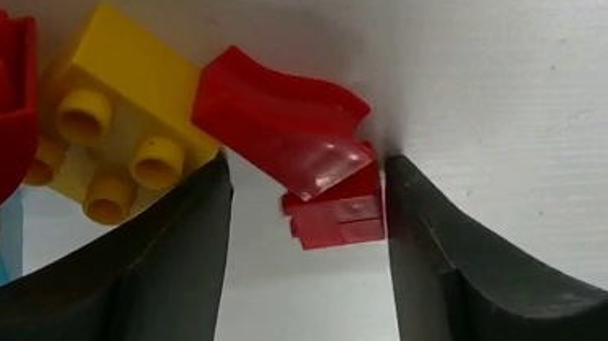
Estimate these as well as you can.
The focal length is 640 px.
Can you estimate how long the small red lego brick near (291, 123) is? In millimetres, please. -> 37 mm
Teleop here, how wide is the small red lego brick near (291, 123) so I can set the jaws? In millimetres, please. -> 20 mm
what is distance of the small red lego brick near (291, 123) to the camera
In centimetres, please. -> 12.4 cm
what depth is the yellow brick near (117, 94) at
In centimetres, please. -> 11.1 cm
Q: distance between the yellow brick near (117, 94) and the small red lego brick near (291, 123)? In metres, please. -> 0.033 m
